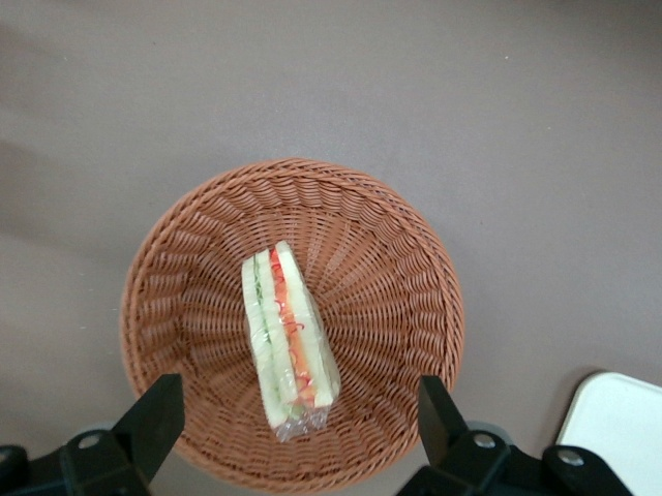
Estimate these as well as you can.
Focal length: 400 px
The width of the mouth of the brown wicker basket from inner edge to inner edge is 27.3 cm.
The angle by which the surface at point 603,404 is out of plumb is 89 degrees.
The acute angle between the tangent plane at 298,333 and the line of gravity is 46 degrees.
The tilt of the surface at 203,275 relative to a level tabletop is 4 degrees.
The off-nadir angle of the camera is 4 degrees.
